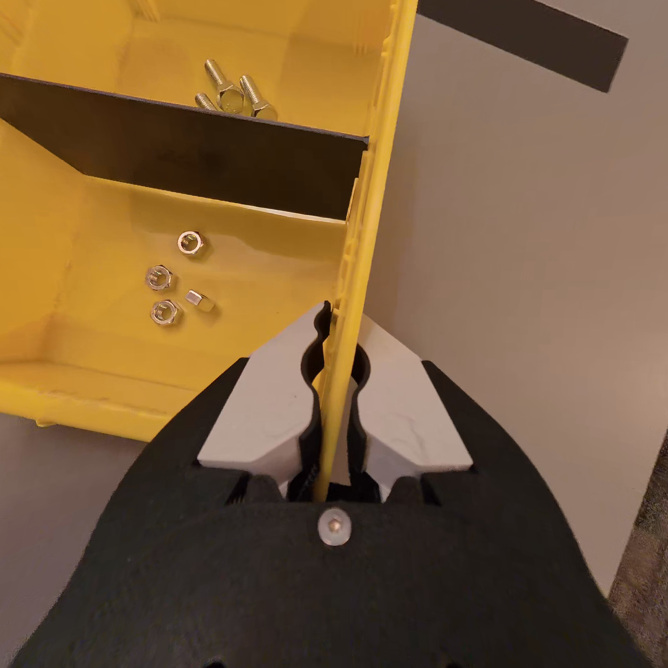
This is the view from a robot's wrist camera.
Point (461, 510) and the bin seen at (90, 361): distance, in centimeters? Straight line: 23.1 cm.
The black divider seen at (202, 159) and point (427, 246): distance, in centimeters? Straight line: 14.8 cm.
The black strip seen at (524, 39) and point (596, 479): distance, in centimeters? Straight line: 31.6 cm.
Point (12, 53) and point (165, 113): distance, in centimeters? Straight line: 10.5 cm.
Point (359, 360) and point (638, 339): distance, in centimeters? Straight line: 21.7 cm.
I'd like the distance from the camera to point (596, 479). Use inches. 7.2 in from the camera.
